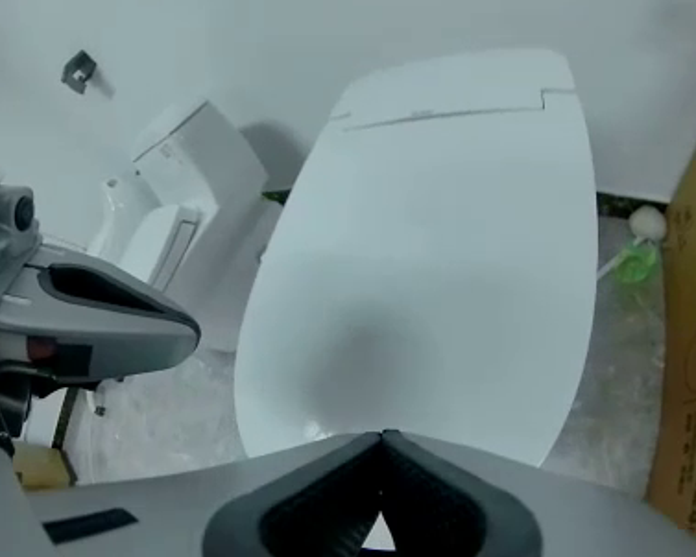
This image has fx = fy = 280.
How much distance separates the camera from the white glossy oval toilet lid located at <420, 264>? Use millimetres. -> 258 mm
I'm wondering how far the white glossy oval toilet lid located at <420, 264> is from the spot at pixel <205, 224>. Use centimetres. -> 68.8 cm
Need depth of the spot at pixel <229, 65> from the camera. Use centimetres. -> 72.0 cm
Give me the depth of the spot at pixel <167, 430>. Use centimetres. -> 99.4 cm
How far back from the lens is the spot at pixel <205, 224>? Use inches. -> 29.5 in
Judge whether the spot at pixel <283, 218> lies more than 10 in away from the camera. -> yep
